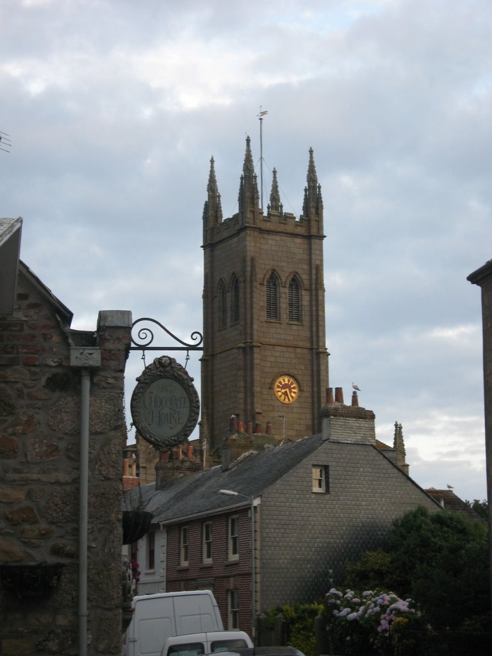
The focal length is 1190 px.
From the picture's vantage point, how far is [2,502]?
35.2 ft

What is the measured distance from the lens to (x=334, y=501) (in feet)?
129

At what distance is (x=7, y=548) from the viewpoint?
10625mm

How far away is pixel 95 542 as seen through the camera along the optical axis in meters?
10.7

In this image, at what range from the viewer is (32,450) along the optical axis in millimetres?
10930

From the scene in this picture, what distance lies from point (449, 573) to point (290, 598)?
1112cm

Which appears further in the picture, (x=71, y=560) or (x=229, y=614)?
(x=229, y=614)

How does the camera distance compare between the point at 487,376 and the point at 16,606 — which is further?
the point at 487,376

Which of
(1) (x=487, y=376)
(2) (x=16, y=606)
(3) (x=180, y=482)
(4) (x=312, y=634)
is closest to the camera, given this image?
(2) (x=16, y=606)

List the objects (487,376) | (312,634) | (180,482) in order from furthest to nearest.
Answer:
(180,482), (312,634), (487,376)

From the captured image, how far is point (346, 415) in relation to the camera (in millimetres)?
39844

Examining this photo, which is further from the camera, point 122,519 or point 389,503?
point 389,503

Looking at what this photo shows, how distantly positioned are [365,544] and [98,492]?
29329mm

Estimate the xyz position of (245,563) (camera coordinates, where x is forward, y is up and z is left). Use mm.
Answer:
(37688, -7477, 31)

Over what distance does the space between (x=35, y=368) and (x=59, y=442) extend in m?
0.75

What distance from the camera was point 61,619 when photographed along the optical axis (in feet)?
34.4

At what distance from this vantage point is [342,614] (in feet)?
101

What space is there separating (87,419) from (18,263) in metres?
1.57

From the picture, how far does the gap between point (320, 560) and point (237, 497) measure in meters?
3.36

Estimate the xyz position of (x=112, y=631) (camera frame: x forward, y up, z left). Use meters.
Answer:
(10.55, -2.70, 1.19)

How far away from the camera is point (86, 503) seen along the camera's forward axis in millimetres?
10711

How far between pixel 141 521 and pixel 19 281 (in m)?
2.59

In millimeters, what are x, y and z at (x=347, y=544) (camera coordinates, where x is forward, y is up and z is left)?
(39000, -7106, -3337)
